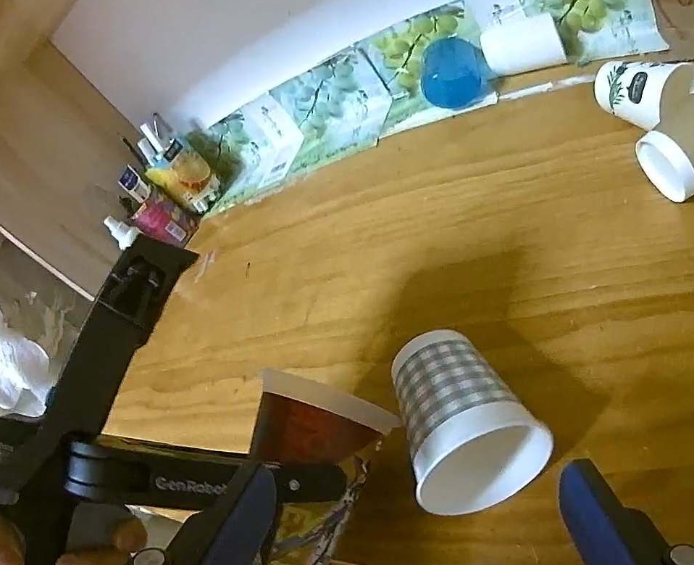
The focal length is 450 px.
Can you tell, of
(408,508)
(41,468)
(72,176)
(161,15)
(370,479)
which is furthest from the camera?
(72,176)

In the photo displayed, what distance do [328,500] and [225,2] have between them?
605mm

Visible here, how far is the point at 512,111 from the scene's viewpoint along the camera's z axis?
433mm

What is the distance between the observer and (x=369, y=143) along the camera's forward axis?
1.802ft

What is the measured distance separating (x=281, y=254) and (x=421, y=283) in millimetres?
203

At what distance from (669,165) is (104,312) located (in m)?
0.328

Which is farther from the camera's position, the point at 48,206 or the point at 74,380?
the point at 48,206

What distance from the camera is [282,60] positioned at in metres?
0.579

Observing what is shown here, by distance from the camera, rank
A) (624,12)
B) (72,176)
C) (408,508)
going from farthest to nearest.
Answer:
(72,176) > (624,12) > (408,508)

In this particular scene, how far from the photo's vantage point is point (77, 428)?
13.4 cm

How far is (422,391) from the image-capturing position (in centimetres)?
21.8

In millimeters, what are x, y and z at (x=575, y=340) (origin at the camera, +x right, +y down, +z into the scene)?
(141, 33, 251)

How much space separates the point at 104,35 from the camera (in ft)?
1.864

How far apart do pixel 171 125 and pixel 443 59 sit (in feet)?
1.555

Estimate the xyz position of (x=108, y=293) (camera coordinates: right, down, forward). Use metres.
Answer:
(-0.091, 0.001, 0.155)

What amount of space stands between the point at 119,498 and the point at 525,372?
232 millimetres

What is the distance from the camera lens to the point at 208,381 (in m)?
0.446

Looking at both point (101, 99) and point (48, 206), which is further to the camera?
point (101, 99)

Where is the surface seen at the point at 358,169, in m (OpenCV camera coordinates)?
(0.011, -0.134, 0.522)

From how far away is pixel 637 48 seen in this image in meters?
0.392

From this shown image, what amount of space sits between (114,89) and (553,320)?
764mm

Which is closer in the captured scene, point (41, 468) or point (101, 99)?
point (41, 468)

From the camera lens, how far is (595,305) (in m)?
0.257
